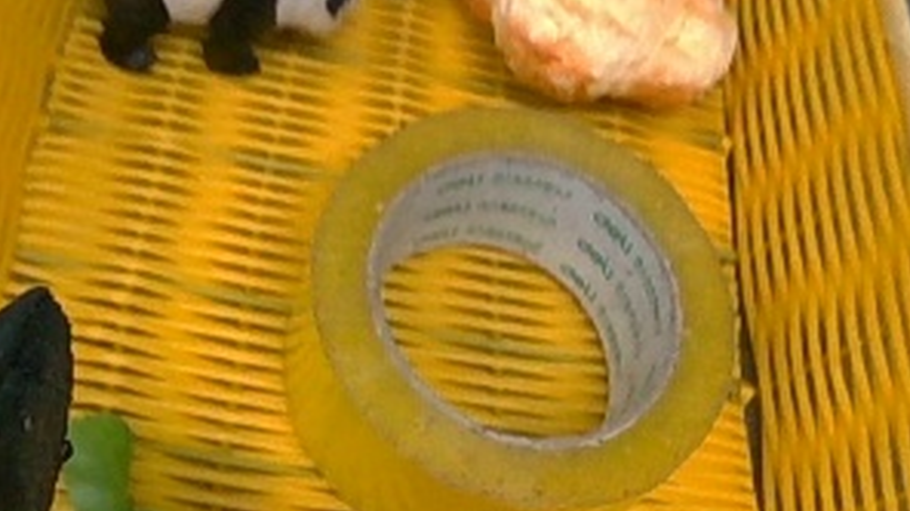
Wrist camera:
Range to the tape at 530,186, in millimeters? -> 339 mm
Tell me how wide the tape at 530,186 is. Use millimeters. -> 118 mm
